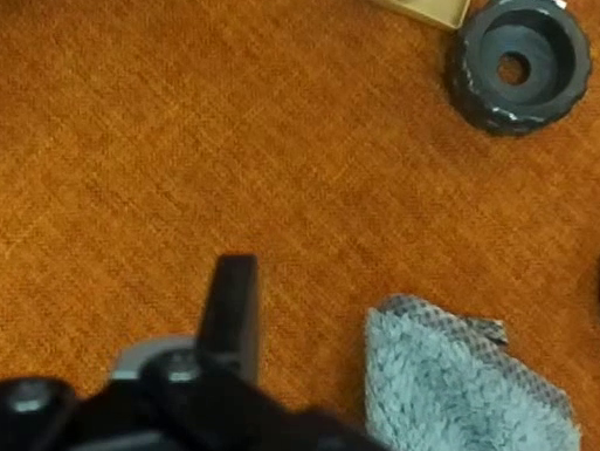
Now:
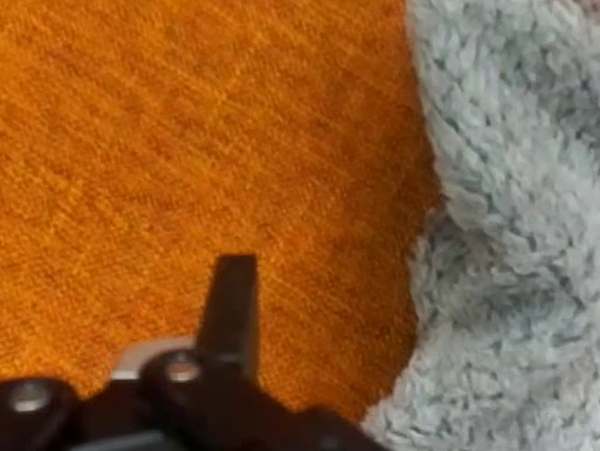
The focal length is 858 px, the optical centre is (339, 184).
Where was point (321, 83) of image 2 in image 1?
[302, 338]
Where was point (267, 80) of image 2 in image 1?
[268, 329]
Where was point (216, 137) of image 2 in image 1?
hidden
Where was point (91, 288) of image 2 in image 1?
hidden
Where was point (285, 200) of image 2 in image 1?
hidden
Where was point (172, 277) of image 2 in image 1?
hidden
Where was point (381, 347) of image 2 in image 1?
out of view
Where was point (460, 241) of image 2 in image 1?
out of view
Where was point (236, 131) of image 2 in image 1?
hidden
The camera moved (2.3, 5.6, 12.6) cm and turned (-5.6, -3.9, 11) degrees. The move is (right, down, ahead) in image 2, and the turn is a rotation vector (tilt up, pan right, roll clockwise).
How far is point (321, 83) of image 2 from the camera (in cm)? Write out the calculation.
In image 1: (302, 338)
Lens distortion: small
With the camera's turn undone = (302, 338) rotated by (5.6, 3.9, -11) degrees = (382, 252)
Disparity in y = 252 - 83 = 169 px
Pixels from centre = 252 - 184 = 68 px
Depth = (focal length · move down - pixels from centre · move ahead) / disparity = (858 · 5.6 - 68 · 12.6) / 169 = (4804.8 - 856.8) / 169 = 3948 / 169 = 23.4 cm
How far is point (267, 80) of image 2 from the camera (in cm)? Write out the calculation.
In image 1: (268, 329)
Lens distortion: small
With the camera's turn undone = (268, 329) rotated by (5.6, 3.9, -11) degrees = (347, 249)
Disparity in y = 249 - 80 = 169 px
Pixels from centre = 249 - 184 = 65 px
Depth = (focal length · move down - pixels from centre · move ahead) / disparity = (858 · 5.6 - 65 · 12.6) / 169 = (4804.8 - 819) / 169 = 3985.8 / 169 = 23.6 cm
